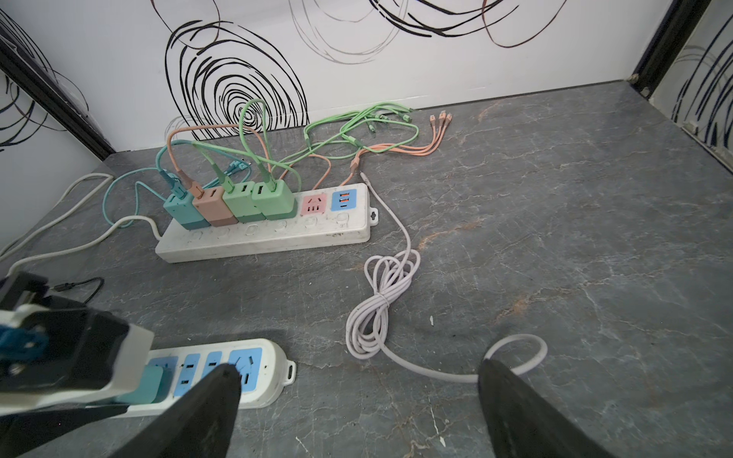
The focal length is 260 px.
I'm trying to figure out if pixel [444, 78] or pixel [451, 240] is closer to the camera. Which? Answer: pixel [451, 240]
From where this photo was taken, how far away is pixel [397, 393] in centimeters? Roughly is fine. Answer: 23 centimetres
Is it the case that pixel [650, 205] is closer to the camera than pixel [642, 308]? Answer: no
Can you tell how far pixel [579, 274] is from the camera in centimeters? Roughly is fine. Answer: 26 centimetres
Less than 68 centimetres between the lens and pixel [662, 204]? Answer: yes
